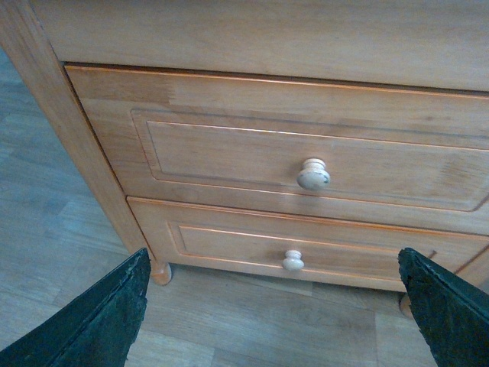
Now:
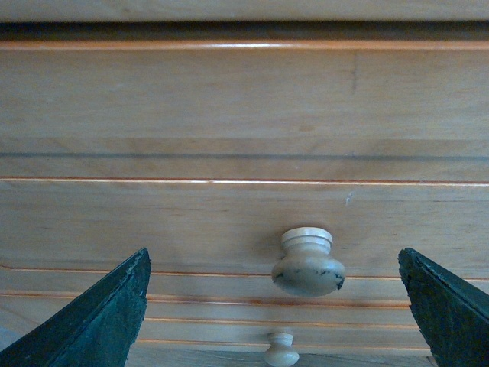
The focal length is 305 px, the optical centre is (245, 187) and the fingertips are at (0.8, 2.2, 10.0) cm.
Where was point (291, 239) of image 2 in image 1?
[306, 163]
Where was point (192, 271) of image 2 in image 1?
[254, 187]
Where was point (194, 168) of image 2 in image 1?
[271, 125]
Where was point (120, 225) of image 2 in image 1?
[229, 152]
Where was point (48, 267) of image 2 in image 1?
[179, 180]
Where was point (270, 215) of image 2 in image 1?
[299, 151]
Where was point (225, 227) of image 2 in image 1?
[278, 157]
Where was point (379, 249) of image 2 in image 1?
[347, 176]
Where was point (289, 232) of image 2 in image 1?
[306, 160]
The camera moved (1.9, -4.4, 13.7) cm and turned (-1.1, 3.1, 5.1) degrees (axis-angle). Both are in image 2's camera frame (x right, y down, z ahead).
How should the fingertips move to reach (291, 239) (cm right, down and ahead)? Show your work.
In image 1: (306, 163)
Lens distortion: small
With the camera's turn undone = (306, 163) rotated by (1.1, -3.1, -5.1) degrees = (287, 153)
Shift in y = 153 - 239 = -86 px
Pixels from centre = 153 - 187 = -34 px
Depth = (focal length × move down - pixels from centre × move ahead) / shift = (305 × (-4.4) - (-34) × 13.7) / (-86) = (-1342 - (-465.8)) / (-86) = -876.2 / (-86) = 10.2 cm
Right of the camera = (x - centre x) × depth / focal length = (291 - 245) × 10.2 / 305 = 1.5 cm
Down from the camera = (y - centre y) × depth / focal length = (239 - 187) × 10.2 / 305 = 1.7 cm
Offset = (right, down, depth) - fingertips = (1.5, 1.7, 10.2) - (0.8, 2.2, 10.0) = (0.7, -0.5, 0.2) cm
If I closed now, would that point be between the fingertips? yes
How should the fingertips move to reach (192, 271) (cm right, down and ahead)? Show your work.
In image 1: (254, 187)
Lens distortion: small
With the camera's turn undone = (254, 187) rotated by (1.1, -3.1, -5.1) degrees = (237, 181)
Shift in y = 181 - 271 = -90 px
Pixels from centre = 181 - 187 = -6 px
Depth = (focal length × move down - pixels from centre × move ahead) / shift = (305 × (-4.4) - (-6) × 13.7) / (-90) = (-1342 - (-82.2)) / (-90) = -1259.8 / (-90) = 14.0 cm
Right of the camera = (x - centre x) × depth / focal length = (192 - 245) × 14.0 / 305 = -2.4 cm
Down from the camera = (y - centre y) × depth / focal length = (271 - 187) × 14.0 / 305 = 3.9 cm
Offset = (right, down, depth) - fingertips = (-2.4, 3.9, 14.0) - (0.8, 2.2, 10.0) = (-3.2, 1.7, 4.0) cm
If I closed now, would that point be between the fingertips? no
